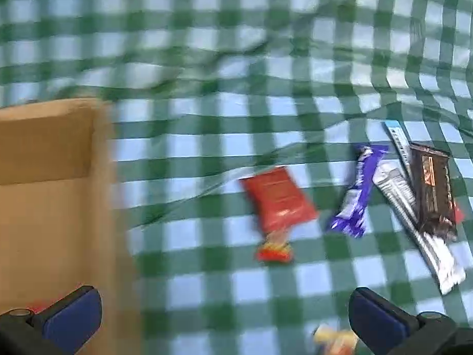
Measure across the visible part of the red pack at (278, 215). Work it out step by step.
Actual span ≈ 5.5 cm
Edges: (259, 219), (313, 208)
Apparent span = √((313 − 259)² + (219 − 208)²) = 55 px
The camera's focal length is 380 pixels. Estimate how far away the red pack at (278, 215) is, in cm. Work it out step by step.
Depth = focal length × actual span ÷ apparent span = 380 × 5.5 ÷ 55 = 38.0 cm
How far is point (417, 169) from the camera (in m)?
0.399
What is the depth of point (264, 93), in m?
0.462
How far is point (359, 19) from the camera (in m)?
0.457
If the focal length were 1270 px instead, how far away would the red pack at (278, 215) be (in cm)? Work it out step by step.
Depth = focal length × actual span ÷ apparent span = 1270 × 5.5 ÷ 55 = 127.0 cm
